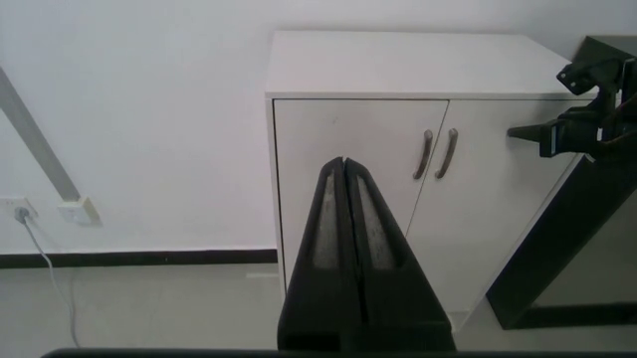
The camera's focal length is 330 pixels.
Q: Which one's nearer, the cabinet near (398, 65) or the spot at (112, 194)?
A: The cabinet near (398, 65).
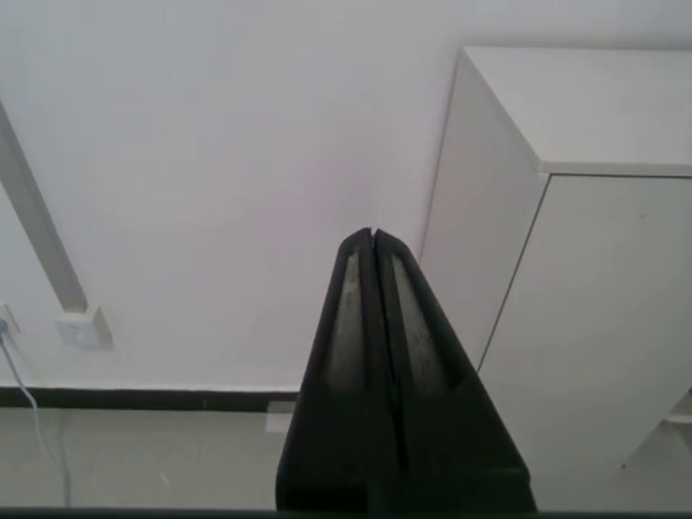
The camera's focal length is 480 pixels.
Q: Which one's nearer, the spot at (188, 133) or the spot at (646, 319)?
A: The spot at (646, 319).
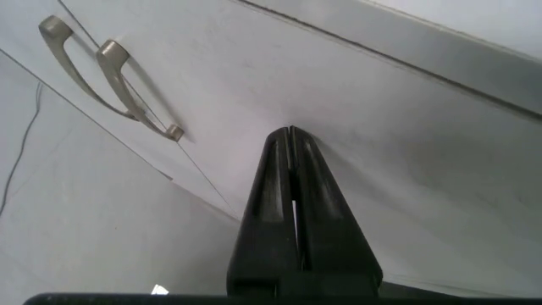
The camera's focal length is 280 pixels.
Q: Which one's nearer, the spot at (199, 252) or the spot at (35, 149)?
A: The spot at (199, 252).
